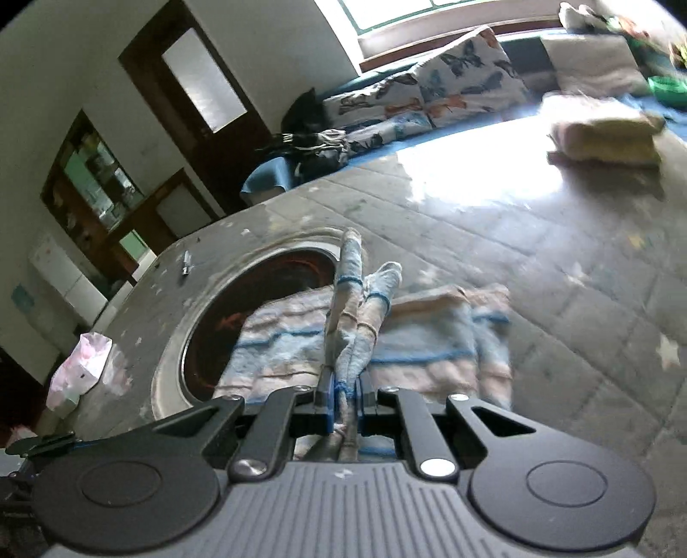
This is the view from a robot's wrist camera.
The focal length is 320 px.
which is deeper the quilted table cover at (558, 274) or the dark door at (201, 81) That's the dark door.
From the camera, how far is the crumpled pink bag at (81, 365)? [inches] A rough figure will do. 18 in, roughly.
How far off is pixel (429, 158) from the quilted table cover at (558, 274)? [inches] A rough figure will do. It comes to 12 in.
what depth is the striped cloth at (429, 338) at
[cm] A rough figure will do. Roughly 20 cm from the viewpoint.
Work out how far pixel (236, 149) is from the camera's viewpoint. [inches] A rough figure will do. Pixel (236, 149) sits about 96 in away.
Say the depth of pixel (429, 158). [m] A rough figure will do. I'd say 0.45 m.
